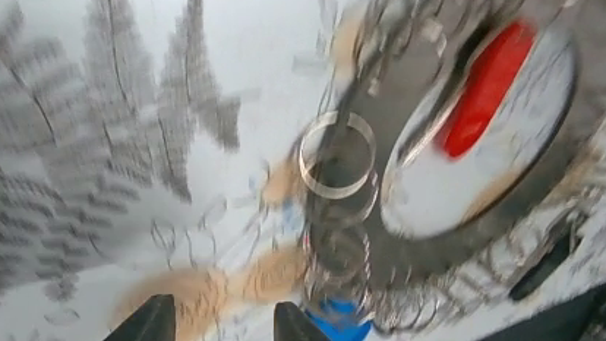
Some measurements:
longest extent of the red key at (494, 70): 4.5cm
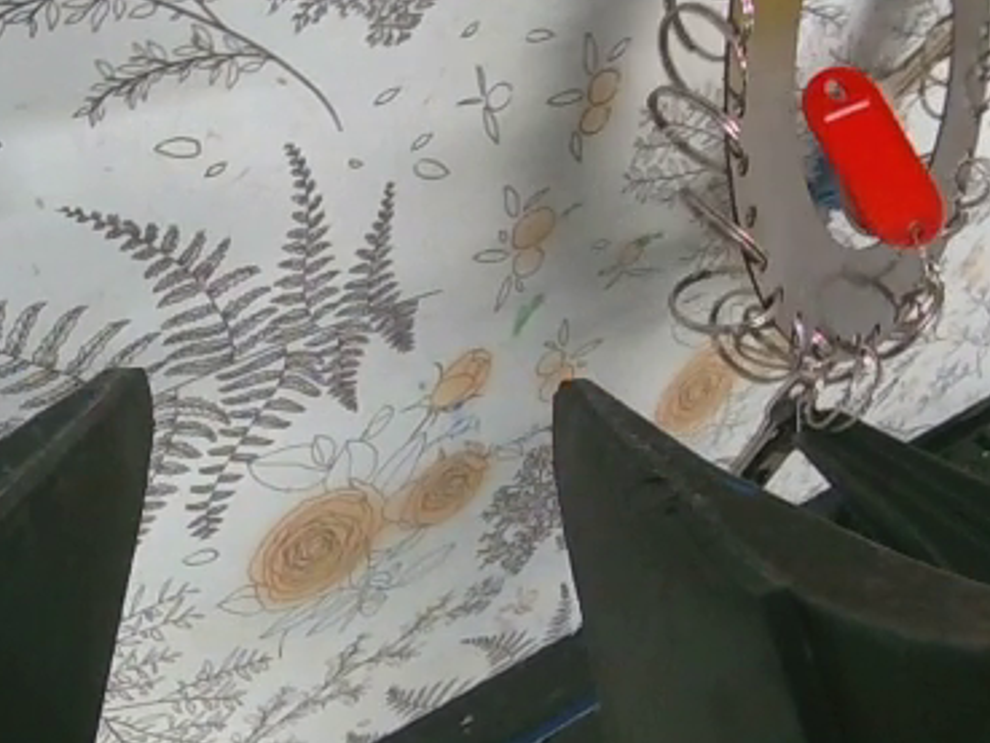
longest extent of the red-headed key at (894, 199): 4.8cm
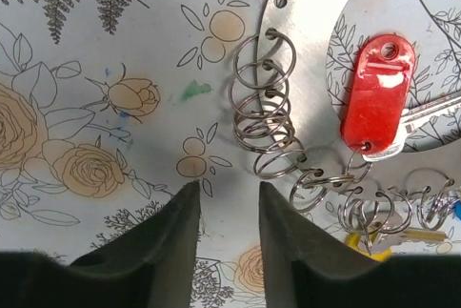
longest extent of the red-tagged key at (385, 68): 4.8cm
